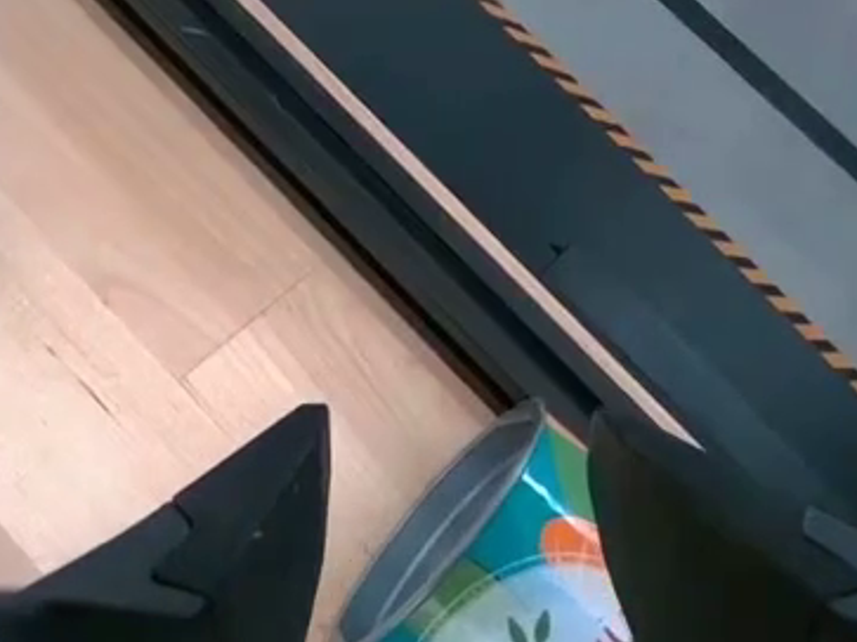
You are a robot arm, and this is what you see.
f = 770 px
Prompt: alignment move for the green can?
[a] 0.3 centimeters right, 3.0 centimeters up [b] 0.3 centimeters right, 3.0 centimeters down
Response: [b] 0.3 centimeters right, 3.0 centimeters down

